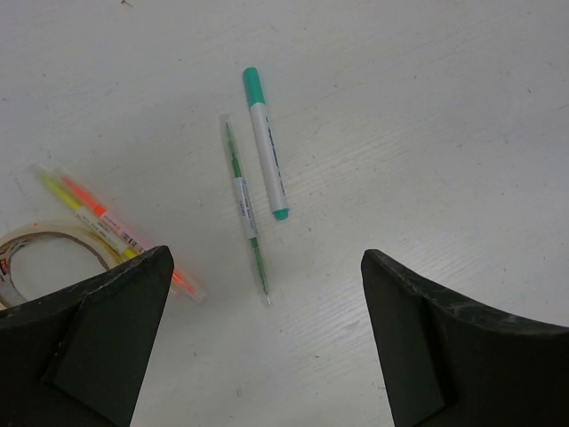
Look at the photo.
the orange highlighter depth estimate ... 27.1 cm.
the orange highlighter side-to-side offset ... Left by 12.6 cm.
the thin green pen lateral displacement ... Left by 2.2 cm.
